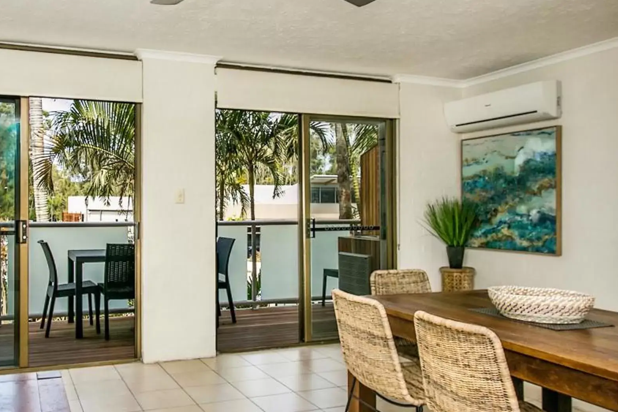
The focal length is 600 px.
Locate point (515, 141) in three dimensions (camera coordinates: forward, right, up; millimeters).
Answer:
(5399, 1719, 558)

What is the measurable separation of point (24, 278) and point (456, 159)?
4057mm

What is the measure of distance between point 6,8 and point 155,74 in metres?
1.36

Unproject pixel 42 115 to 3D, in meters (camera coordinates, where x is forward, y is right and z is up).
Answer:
(4.44, -2.09, 0.71)

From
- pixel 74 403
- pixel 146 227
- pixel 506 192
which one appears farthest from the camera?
pixel 506 192

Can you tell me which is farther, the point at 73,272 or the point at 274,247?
the point at 274,247

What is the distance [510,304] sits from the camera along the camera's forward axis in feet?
8.96

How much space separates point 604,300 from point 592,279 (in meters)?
0.17

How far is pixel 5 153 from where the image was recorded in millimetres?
4286

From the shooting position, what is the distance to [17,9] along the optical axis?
3.46 m

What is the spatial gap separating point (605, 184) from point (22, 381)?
4.17 metres

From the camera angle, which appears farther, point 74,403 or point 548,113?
point 548,113

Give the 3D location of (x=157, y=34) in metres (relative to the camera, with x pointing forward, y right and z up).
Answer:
(4.15, -1.09, 1.23)

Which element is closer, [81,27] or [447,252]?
[81,27]

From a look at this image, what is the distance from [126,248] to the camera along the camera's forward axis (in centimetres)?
493

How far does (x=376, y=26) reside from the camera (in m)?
4.15

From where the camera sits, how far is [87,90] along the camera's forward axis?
14.4ft

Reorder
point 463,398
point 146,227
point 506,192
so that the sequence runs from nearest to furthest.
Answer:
1. point 463,398
2. point 146,227
3. point 506,192

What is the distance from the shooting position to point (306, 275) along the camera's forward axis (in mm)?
5479

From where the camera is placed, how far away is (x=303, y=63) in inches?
203

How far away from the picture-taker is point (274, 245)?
6399mm

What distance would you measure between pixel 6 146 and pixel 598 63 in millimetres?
4506

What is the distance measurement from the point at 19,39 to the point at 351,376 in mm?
3244
